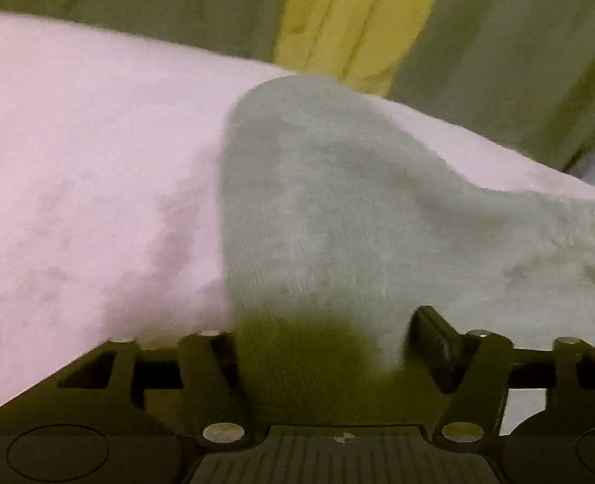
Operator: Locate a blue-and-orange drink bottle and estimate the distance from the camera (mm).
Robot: Blue-and-orange drink bottle not found.
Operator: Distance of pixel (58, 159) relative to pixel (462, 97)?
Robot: 1022 millimeters.
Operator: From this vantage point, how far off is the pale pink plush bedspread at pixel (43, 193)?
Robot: 213 millimeters.
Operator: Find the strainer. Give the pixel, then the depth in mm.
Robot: Can't see any strainer.
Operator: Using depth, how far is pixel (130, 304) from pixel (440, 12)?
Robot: 929 millimeters.
